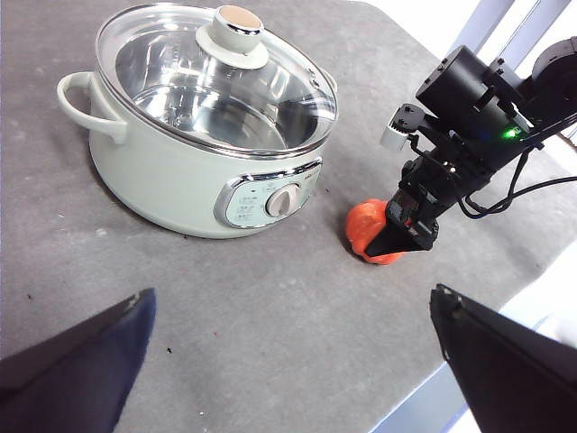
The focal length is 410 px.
| the pot at x=152, y=170 lateral offset from jaws | 0.126 m to the left |
| claw tip to the pumpkin at x=366, y=227 distance | 0.357 m |
| the pot at x=152, y=170 along-axis offset from fingertips | 0.240 m |
